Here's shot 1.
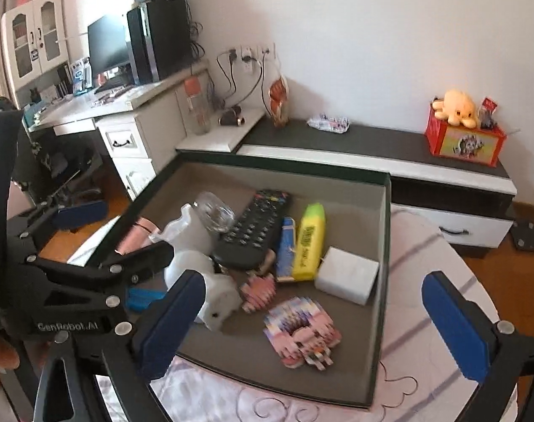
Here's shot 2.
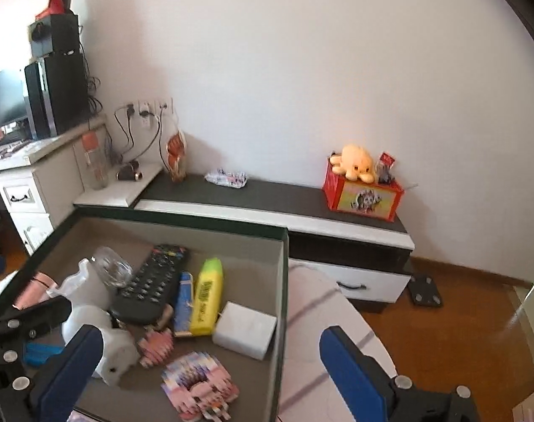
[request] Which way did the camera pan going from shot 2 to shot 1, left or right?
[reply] left
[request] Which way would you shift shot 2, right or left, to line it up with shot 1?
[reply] right
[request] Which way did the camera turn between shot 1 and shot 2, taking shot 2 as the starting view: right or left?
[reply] left
